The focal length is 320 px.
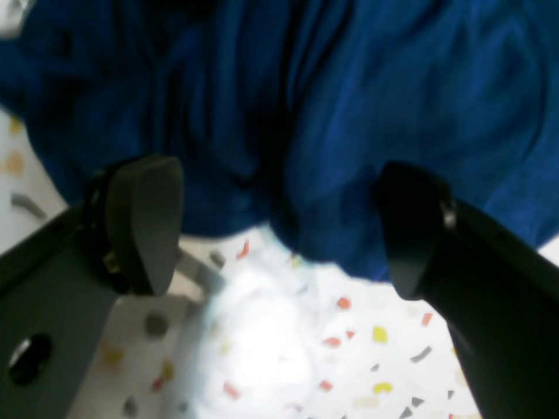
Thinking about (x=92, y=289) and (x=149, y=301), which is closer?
(x=92, y=289)

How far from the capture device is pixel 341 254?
6.55 inches

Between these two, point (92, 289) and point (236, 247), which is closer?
point (92, 289)

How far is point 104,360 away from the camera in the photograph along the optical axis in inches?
6.62

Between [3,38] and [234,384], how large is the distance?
0.21 metres

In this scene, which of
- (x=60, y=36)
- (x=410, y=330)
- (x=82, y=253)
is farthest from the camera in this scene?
(x=410, y=330)

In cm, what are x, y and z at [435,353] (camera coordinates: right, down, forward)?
(9.3, 8.6, 19.1)

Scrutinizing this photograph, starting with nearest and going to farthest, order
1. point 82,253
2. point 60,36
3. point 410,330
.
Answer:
point 82,253 < point 60,36 < point 410,330

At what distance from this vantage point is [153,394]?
0.569ft

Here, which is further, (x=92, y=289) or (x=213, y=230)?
(x=213, y=230)

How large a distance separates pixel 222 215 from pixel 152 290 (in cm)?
6.1

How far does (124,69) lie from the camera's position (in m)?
0.15

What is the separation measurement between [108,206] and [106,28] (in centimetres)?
12.5

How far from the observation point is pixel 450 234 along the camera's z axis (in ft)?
0.23

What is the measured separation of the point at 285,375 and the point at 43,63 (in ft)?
0.66

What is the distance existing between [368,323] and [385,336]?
1.3 centimetres

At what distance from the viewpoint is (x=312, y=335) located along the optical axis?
18.1cm

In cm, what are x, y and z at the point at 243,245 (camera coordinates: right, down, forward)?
(-1.9, 1.9, 17.1)

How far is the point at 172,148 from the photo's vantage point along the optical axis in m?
0.13

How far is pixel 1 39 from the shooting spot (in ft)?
0.48

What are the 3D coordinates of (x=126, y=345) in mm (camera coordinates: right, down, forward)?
(-82, 73, 169)

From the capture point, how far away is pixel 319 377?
0.18 m

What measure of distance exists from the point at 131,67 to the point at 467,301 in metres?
0.16
